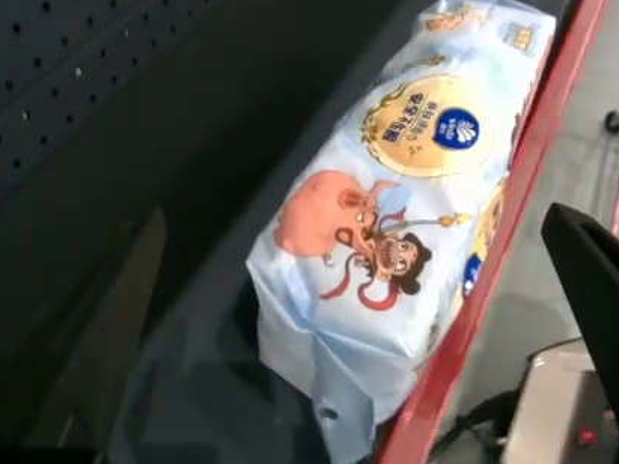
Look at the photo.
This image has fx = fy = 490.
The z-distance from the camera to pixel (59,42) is 0.364m.
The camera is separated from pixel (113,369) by 0.093m.
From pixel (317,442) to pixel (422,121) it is 0.160m.
